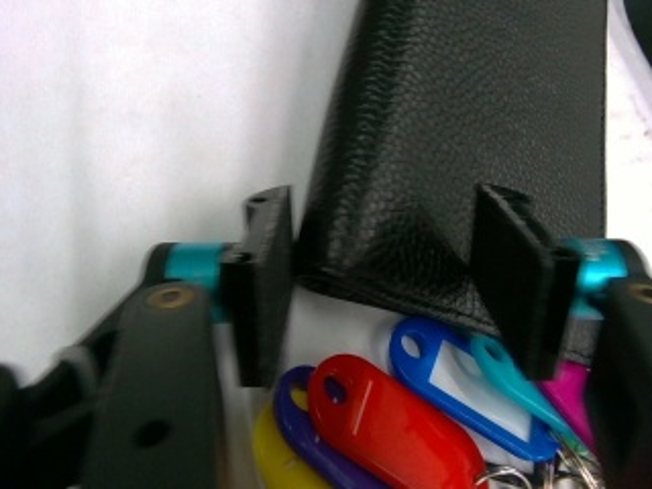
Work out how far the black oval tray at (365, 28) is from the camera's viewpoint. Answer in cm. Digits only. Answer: Black oval tray not visible
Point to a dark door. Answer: No dark door in this image
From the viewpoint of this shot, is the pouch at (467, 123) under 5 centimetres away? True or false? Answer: False
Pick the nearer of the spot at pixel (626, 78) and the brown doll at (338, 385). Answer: No brown doll in view
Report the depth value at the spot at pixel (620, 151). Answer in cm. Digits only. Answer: 18.4
